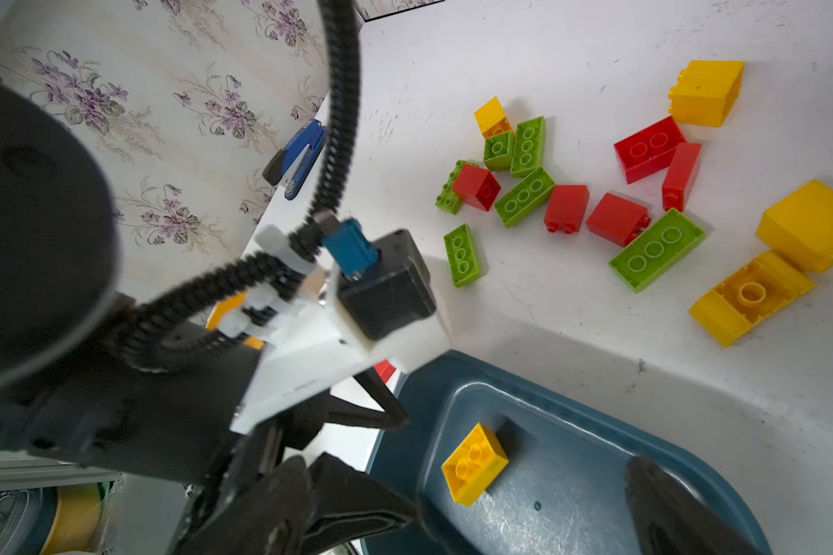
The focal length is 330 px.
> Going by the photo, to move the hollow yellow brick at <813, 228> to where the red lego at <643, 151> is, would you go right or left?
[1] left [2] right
1
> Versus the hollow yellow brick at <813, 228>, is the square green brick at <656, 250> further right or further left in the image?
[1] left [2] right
1
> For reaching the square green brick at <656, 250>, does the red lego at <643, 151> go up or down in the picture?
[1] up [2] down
2
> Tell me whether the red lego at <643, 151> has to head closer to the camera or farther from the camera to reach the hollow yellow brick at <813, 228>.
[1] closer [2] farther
1
